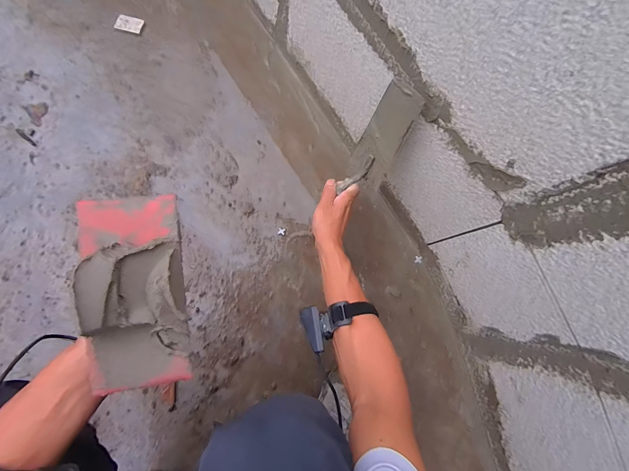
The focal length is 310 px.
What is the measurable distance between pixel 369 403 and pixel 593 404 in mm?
303

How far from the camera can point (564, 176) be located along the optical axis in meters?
0.340

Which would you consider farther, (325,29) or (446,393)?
(446,393)

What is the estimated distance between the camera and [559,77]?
0.291 metres

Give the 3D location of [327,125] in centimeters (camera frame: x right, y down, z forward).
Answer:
(3.3, -27.3, 76.2)

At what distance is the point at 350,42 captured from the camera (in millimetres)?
525

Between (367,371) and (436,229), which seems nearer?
(367,371)

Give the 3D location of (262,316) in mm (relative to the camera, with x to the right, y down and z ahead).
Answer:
(-116, 178, 675)

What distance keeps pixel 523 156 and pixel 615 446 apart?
38.2 cm

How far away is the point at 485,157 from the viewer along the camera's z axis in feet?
1.368

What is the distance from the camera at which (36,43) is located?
794mm

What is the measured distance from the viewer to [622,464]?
383 mm

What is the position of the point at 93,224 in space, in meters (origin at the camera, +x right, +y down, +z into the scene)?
(-0.209, -0.010, 0.286)

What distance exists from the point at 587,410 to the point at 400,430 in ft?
0.938

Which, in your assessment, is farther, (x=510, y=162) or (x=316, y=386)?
(x=316, y=386)

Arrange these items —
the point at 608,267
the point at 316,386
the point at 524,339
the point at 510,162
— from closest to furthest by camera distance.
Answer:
the point at 608,267 → the point at 510,162 → the point at 524,339 → the point at 316,386

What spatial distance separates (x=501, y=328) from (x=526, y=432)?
18.4cm

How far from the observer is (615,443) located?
38.8 centimetres

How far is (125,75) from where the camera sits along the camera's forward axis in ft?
2.523

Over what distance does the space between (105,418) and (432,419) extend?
2.233ft

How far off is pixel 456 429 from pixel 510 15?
74.6 centimetres

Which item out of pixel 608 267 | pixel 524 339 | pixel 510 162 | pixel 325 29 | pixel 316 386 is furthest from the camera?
pixel 316 386

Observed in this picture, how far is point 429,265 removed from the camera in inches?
28.84
